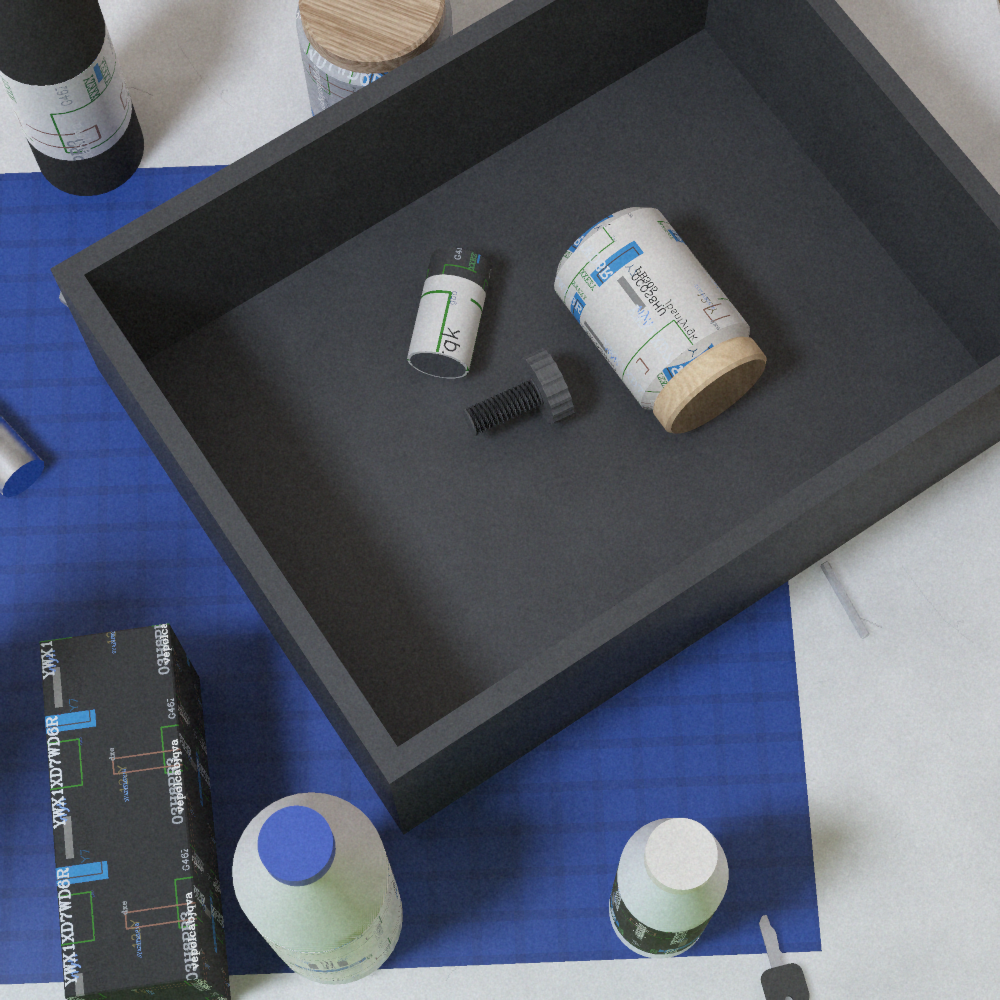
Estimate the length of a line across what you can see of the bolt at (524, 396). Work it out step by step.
Physical size ≈ 5.4 cm
Opposite edges: (467, 423), (563, 379)
Size in pixels = √((563 - 467)² + (423 - 379)²) = 106 px
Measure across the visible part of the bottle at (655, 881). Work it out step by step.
Physical size ≈ 4.5 cm
Opposite edges: (619, 863), (714, 911)
Size in pixels = √((714 - 619)² + (911 - 863)²) = 106 px
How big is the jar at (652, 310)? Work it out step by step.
Physical size ≈ 11.7 cm
Opposite edges: (591, 227), (726, 408)
Size in pixels = √((726 - 591)² + (408 - 227)²) = 226 px
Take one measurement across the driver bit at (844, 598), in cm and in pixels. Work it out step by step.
Physical size ≈ 4.3 cm
Opposite edges: (824, 563), (865, 636)
Size in pixels = √((865 - 824)² + (636 - 563)²) = 84 px
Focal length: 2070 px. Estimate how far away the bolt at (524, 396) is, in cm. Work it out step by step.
Distance = focal length · physical size / size in pixels = 2070 · 5.4 / 106 = 105.5 cm
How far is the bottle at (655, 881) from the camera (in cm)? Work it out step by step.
Distance = focal length · physical size / size in pixels = 2070 · 4.5 / 106 = 87.9 cm
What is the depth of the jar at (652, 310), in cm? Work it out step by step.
Distance = focal length · physical size / size in pixels = 2070 · 11.7 / 226 = 107.2 cm
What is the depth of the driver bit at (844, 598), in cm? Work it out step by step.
Distance = focal length · physical size / size in pixels = 2070 · 4.3 / 84 = 106.0 cm
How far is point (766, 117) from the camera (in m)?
1.15
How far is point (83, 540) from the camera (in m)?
1.07
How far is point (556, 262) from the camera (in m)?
1.12
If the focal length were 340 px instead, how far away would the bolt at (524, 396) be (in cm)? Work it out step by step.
Distance = focal length · physical size / size in pixels = 340 · 5.4 / 106 = 17.3 cm
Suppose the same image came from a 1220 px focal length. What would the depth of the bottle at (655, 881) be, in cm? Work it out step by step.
Distance = focal length · physical size / size in pixels = 1220 · 4.5 / 106 = 51.8 cm
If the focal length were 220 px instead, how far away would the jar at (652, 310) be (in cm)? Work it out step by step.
Distance = focal length · physical size / size in pixels = 220 · 11.7 / 226 = 11.4 cm
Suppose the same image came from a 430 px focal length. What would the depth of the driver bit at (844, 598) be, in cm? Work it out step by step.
Distance = focal length · physical size / size in pixels = 430 · 4.3 / 84 = 22.0 cm
